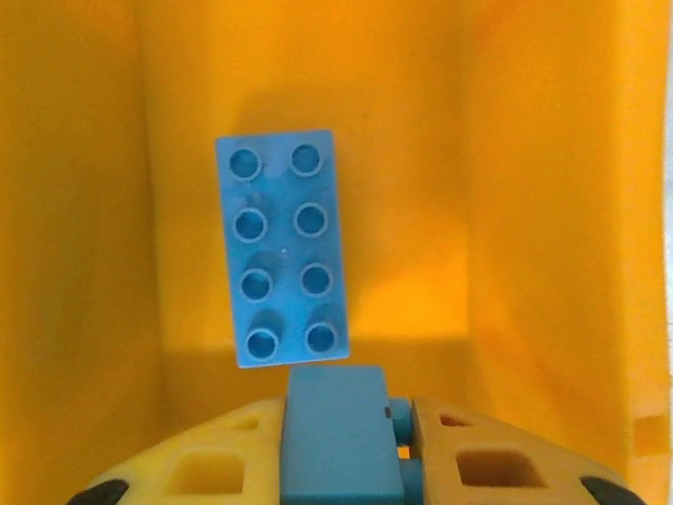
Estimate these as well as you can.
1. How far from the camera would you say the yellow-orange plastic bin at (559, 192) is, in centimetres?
10.4 cm
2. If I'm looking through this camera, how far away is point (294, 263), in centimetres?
12.6 cm
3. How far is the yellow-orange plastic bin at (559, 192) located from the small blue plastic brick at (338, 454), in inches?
2.8 in
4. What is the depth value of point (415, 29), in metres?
0.145 m
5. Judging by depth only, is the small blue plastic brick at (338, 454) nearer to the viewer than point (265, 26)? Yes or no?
Yes
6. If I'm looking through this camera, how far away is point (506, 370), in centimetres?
13.3 cm
